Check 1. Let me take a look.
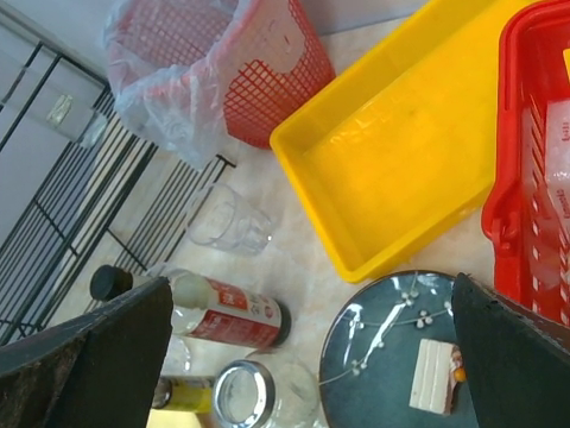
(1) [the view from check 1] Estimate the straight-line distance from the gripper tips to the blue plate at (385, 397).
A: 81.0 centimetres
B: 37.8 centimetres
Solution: B
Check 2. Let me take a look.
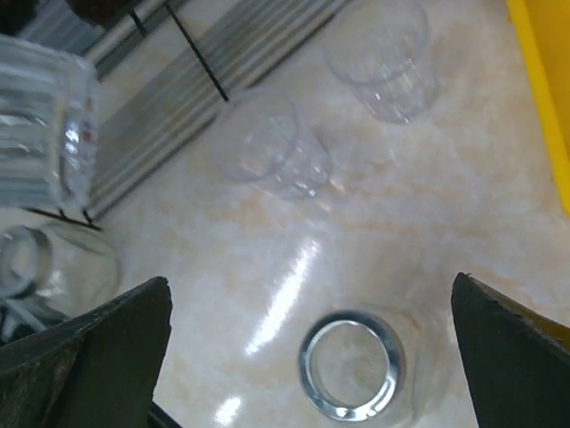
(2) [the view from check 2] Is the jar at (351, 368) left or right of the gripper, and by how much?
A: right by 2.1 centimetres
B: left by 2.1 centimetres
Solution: A
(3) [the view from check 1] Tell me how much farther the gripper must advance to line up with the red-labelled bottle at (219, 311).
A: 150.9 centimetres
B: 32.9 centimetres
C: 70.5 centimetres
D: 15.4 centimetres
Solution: D
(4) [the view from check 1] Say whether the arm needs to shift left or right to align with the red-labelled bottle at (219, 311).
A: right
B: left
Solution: B
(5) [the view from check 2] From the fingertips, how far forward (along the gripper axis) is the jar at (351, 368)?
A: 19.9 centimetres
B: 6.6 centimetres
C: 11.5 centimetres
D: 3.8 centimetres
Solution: D
